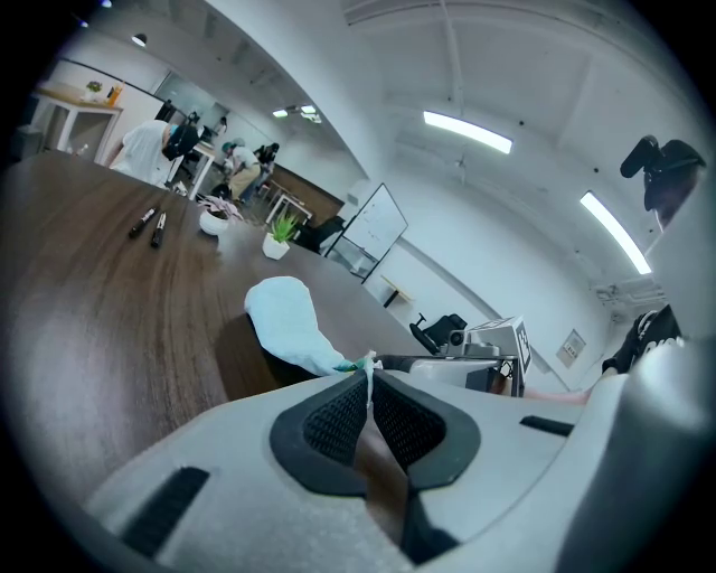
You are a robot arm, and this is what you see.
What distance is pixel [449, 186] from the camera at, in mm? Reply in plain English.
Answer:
Pixel [449, 186] sits 2781 millimeters from the camera.
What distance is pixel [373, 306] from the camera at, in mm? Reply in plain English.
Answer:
Pixel [373, 306] sits 689 millimeters from the camera.
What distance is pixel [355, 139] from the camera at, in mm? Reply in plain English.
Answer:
Pixel [355, 139] sits 2417 millimeters from the camera.
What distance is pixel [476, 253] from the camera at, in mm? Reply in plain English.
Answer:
Pixel [476, 253] sits 2549 millimeters from the camera.
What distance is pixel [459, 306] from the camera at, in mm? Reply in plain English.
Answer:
Pixel [459, 306] sits 2642 millimeters from the camera.
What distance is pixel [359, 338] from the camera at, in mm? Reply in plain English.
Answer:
Pixel [359, 338] sits 389 millimeters from the camera.
